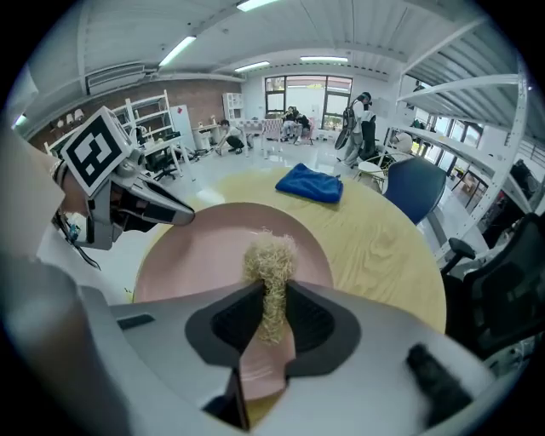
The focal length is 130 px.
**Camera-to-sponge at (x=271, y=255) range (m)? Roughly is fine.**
0.1 m.

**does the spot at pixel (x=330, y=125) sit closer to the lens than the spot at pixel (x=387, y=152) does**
No.

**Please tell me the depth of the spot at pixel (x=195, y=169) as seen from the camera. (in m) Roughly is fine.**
2.4 m.

